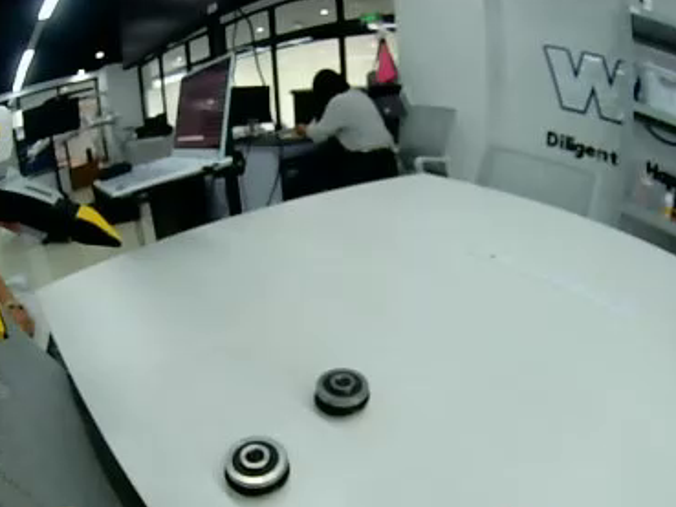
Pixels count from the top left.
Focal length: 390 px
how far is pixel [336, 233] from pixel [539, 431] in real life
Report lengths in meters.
Roughly 0.477 meters.

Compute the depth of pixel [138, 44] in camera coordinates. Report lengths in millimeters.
Roughly 788 millimeters.

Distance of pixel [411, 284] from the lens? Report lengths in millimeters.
Roughly 495 millimeters.

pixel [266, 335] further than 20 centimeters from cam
Yep.

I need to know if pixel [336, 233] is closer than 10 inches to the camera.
Nope.

